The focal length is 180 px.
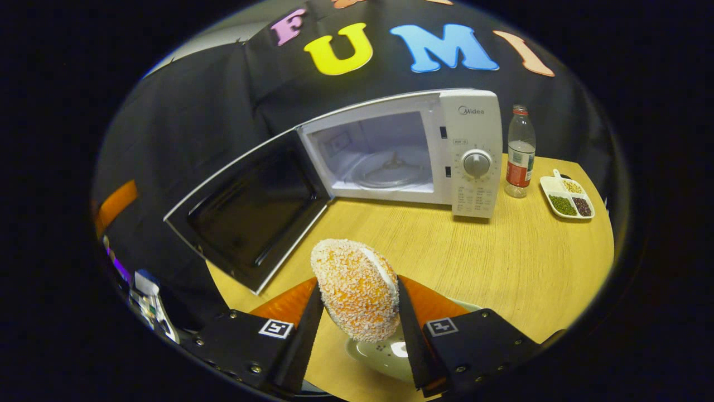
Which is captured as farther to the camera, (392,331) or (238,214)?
(238,214)

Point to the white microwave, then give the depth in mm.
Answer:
[471, 128], 176 mm

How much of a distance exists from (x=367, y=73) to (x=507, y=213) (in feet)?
2.362

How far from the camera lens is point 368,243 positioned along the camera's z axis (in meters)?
0.317

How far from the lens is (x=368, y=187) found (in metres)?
0.389

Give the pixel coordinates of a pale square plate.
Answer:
(385, 354)

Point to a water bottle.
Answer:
(519, 153)

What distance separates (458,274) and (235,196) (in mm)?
380

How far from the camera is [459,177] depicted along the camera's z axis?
0.239 metres

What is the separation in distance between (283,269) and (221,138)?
3.271ft

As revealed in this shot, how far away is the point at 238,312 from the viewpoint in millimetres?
64

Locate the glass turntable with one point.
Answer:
[390, 173]

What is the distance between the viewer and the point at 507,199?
0.941ft

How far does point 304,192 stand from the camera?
38.7 cm

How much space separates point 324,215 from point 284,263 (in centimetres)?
16.3

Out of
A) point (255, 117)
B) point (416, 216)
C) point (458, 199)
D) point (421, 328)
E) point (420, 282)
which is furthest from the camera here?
point (255, 117)

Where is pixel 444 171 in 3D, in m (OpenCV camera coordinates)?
(0.146, -0.065, 0.275)

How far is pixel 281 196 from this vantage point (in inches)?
13.24

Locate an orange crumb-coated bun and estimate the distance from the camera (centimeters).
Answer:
[357,293], 10.8 centimeters

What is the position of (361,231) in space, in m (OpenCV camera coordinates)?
(0.005, 0.058, 0.349)

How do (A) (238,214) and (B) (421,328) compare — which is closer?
(B) (421,328)

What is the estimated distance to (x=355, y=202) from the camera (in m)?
0.431

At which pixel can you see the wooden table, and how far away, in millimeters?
[502,268], 188 millimeters
